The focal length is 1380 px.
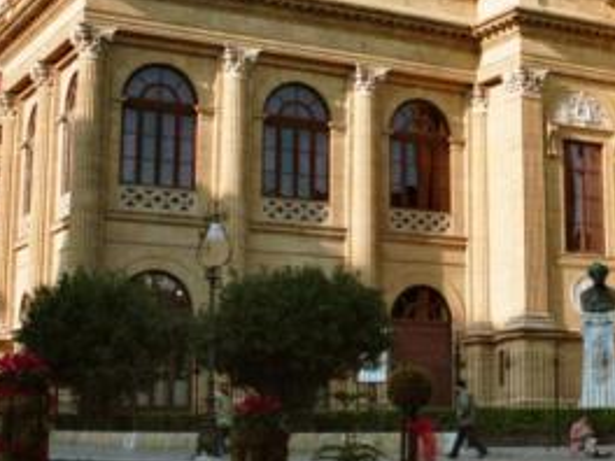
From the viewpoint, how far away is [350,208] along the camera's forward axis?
118ft

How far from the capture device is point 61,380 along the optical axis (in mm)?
29249

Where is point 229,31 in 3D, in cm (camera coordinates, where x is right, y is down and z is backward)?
(-193, -499, -3478)

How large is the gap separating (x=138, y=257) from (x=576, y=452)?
12.7 metres

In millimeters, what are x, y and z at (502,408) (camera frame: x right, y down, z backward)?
(4323, 3977, -30512)

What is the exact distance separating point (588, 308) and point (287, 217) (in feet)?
29.0

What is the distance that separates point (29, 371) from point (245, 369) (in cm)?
1925

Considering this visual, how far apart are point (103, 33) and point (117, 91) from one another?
1.46 metres

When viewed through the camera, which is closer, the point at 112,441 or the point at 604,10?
the point at 112,441

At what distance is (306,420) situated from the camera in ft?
91.2

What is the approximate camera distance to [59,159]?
3557 cm

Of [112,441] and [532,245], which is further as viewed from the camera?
[532,245]

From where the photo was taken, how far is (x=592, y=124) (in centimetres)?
3710

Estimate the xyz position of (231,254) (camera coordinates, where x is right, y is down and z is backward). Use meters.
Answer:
(-1.81, 0.59, -33.97)

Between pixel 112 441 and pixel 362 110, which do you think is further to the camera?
pixel 362 110

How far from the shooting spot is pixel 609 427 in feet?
91.8

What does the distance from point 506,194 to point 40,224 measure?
1197 cm

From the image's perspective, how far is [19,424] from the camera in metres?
9.42

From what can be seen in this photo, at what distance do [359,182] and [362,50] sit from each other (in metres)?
3.58

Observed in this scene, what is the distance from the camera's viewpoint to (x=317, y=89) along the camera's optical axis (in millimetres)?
36205

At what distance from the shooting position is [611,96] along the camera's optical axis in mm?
37405
